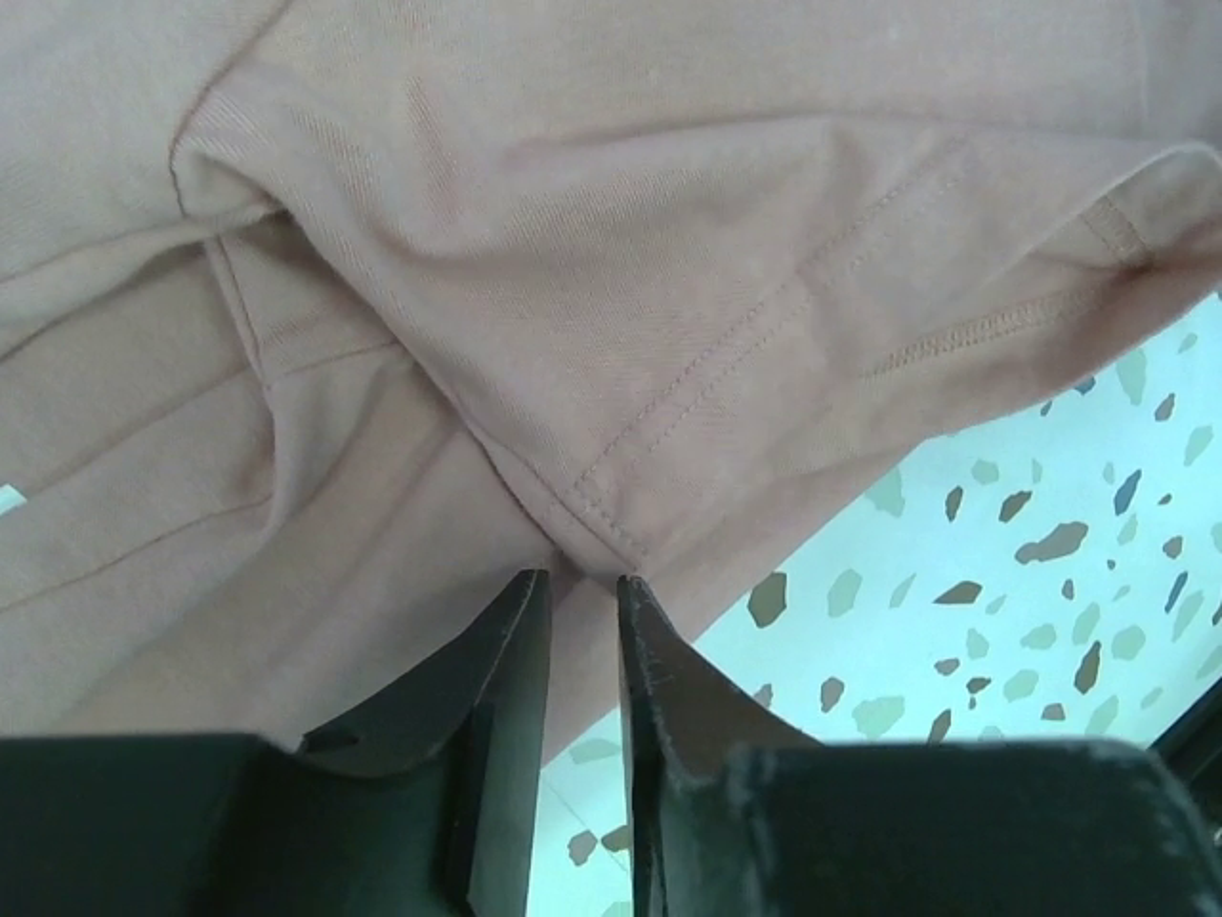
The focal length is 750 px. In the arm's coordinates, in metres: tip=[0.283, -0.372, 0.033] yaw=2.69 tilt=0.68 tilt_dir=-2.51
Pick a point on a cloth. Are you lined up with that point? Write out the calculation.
Cloth: pixel (405, 300)
Going straight down, the gripper lands at: (573, 577)
Offset right in the image ≈ -0.031 m
Offset up in the image ≈ 0.056 m
Image right, in the arm's axes = (cos(yaw), sin(yaw)) = (cos(2.69), sin(2.69)) = (-0.900, 0.436)
Image up, in the arm's axes = (-sin(yaw), cos(yaw)) = (-0.436, -0.900)
Move = offset right × image right + offset up × image up = -0.031 × (-0.900, 0.436) + 0.056 × (-0.436, -0.900) = (0.003, -0.064) m
Target = tip + move = (0.283, -0.372) + (0.003, -0.064) = (0.286, -0.436) m
Length of the move = √(0.003² + (-0.064)²) = 0.064 m
Lined up (within 0.02 m)? 0.064 ≥ 0.02, so no
